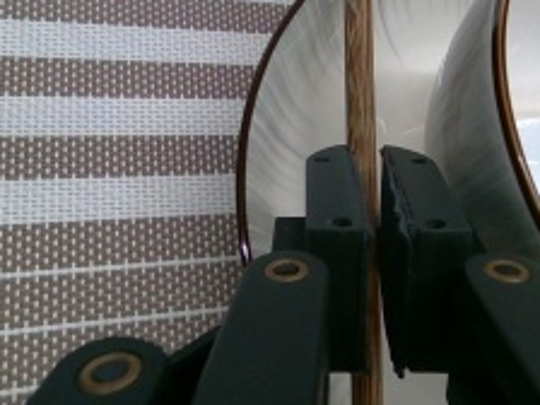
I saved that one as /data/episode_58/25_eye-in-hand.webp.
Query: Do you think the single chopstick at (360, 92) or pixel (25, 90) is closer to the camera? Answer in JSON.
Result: {"result": "single chopstick at (360, 92)"}
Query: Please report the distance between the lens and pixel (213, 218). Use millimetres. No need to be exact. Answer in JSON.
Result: {"result_mm": 139}
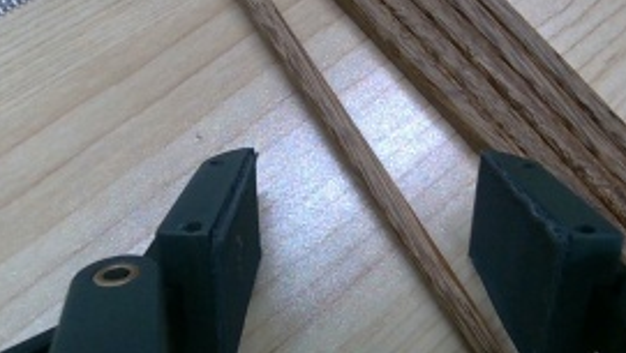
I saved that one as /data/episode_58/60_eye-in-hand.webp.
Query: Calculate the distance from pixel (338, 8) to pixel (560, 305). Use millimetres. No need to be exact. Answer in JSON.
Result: {"result_mm": 92}
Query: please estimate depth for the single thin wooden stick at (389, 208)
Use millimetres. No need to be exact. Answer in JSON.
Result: {"result_mm": 112}
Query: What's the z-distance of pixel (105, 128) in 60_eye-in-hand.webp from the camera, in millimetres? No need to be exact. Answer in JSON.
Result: {"result_mm": 120}
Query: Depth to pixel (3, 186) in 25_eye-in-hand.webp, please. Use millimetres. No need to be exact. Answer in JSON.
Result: {"result_mm": 132}
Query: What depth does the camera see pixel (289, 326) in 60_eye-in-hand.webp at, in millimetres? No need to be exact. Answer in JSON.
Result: {"result_mm": 103}
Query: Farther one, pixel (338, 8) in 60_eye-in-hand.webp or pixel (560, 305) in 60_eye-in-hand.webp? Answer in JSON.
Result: {"result": "pixel (338, 8) in 60_eye-in-hand.webp"}
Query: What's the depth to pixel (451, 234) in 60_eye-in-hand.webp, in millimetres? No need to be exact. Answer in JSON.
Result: {"result_mm": 110}
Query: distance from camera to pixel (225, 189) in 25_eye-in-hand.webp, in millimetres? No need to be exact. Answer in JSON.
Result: {"result_mm": 143}
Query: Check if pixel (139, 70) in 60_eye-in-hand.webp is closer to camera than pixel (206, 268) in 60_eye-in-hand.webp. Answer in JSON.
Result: {"result": false}
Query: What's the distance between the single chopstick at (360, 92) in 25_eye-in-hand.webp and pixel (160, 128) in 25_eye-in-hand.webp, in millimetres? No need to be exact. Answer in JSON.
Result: {"result_mm": 59}
